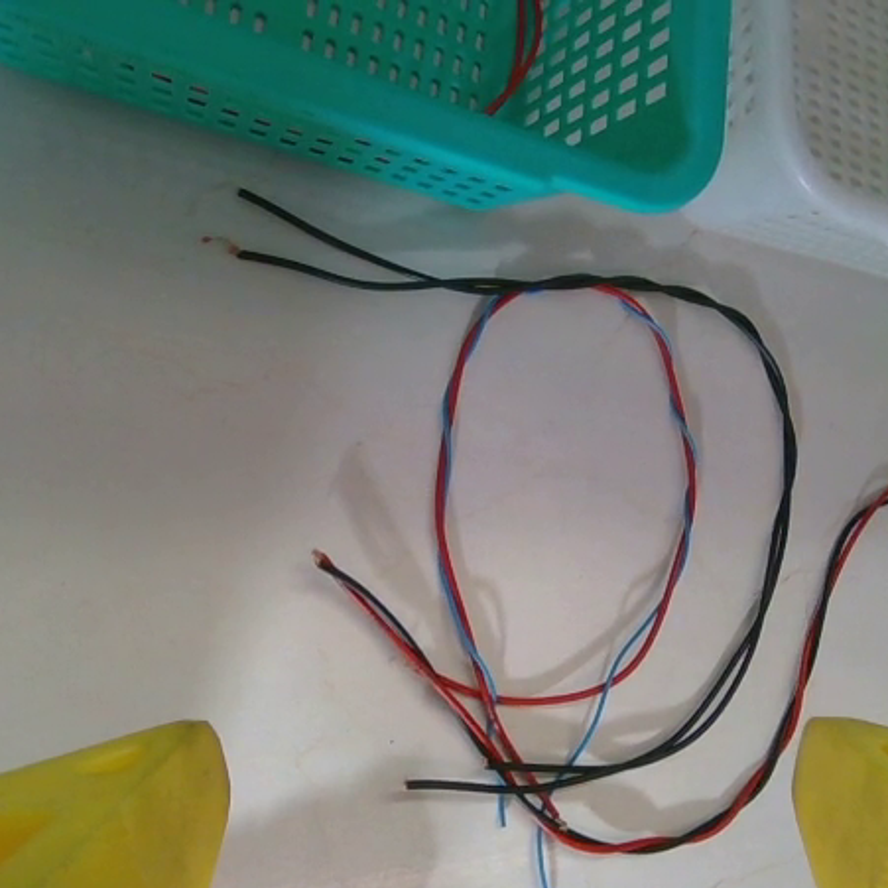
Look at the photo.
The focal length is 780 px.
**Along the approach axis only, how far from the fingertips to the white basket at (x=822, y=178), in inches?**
8.7 inches

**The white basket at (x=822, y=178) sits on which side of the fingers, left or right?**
right

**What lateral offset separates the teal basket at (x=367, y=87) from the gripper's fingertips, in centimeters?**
left by 3.6 centimeters

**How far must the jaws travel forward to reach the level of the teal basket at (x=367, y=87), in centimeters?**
15.3 centimeters

